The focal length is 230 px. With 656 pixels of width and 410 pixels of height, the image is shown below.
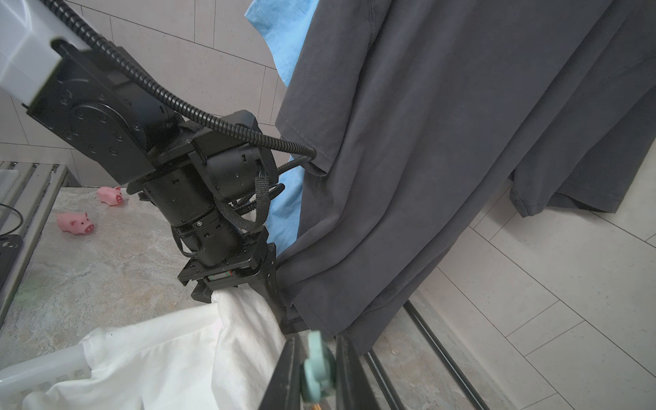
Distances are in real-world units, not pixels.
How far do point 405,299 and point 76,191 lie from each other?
0.704 meters

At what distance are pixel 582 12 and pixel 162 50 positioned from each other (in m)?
0.653

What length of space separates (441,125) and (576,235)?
291 millimetres

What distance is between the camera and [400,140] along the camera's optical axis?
1.023ft

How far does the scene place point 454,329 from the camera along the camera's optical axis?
20.72 inches

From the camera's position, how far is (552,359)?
0.397 metres

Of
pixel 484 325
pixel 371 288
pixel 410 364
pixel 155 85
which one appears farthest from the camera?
pixel 484 325

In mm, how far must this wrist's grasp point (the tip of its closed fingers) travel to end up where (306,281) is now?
328

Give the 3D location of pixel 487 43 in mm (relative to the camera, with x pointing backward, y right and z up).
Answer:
(-260, 192, 183)

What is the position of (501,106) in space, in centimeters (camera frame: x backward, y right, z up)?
(-28.0, 22.4, 12.6)

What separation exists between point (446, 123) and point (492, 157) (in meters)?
0.072

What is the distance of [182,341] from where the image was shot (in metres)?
0.257

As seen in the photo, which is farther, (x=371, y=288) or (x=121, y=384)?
(x=371, y=288)

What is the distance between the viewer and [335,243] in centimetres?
40.6

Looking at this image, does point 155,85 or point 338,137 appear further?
point 338,137

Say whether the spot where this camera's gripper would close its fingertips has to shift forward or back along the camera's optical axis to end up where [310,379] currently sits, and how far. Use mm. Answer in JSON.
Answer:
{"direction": "back", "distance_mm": 26}

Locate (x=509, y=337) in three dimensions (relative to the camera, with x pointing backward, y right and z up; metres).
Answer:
(-0.444, 0.371, -0.217)

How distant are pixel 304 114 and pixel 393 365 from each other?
430 millimetres

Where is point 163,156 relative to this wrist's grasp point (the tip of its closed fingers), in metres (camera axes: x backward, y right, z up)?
(-0.077, -0.117, 0.093)

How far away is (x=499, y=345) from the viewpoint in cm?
45.8

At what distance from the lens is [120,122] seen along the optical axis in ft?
0.507

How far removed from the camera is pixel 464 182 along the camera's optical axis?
0.316 m

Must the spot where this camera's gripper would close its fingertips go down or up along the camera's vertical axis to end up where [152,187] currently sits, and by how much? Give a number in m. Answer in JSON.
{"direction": "up", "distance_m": 0.074}

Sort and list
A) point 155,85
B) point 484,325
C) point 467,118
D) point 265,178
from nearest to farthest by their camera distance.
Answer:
point 155,85 → point 265,178 → point 467,118 → point 484,325

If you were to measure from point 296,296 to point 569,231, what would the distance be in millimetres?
459

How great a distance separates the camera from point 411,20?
256mm

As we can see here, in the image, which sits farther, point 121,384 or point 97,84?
point 121,384
